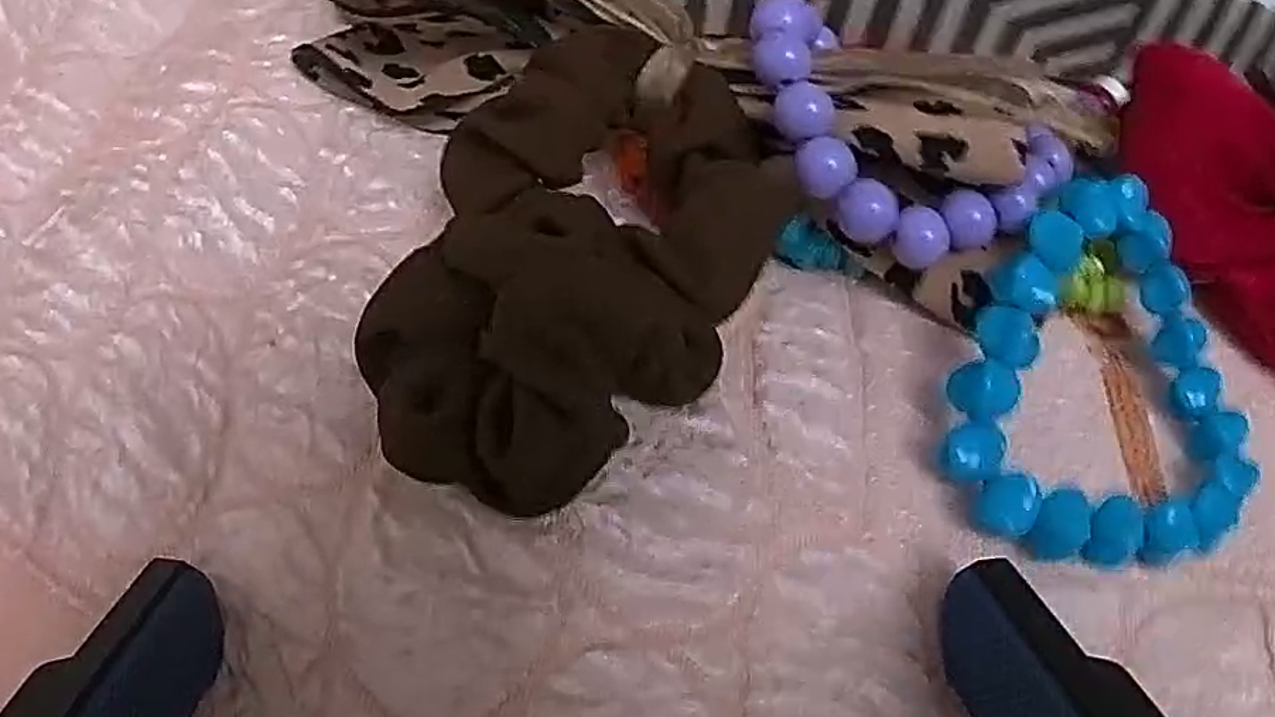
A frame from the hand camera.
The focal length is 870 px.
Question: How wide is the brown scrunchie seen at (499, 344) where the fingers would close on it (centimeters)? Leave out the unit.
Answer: 4.1

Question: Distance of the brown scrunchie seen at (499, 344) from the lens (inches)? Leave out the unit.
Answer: 4.0

